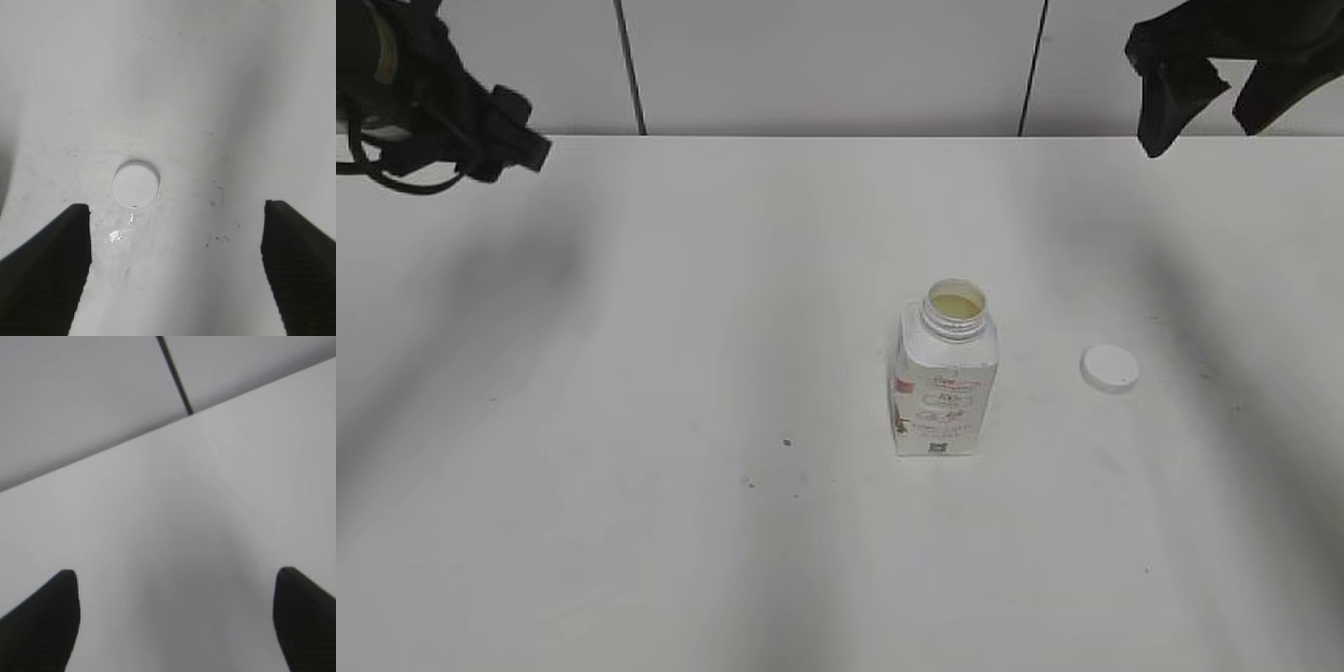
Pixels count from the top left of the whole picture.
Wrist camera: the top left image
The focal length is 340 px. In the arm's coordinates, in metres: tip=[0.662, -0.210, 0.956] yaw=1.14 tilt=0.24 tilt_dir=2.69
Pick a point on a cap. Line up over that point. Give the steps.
Cap: pixel (137, 185)
Spot straight below the gripper: (173, 146)
Offset right in the image: about -0.032 m
Offset up in the image: about -0.033 m
Image right, in the arm's axes = (cos(yaw), sin(yaw)) = (cos(1.14), sin(1.14)) = (0.418, 0.909)
Image up, in the arm's axes = (-sin(yaw), cos(yaw)) = (-0.909, 0.418)
Move = offset right * image right + offset up * image up = -0.032 * (0.418, 0.909) + (-0.033) * (-0.909, 0.418) = (0.017, -0.043) m
New position = tip + move = (0.662, -0.210) + (0.017, -0.043) = (0.679, -0.253) m
Distance to move = sqrt(0.017^2 + (-0.043)^2) = 0.046 m
Lined up before moving (within 0.02 m)? 0.046 >= 0.02, so no
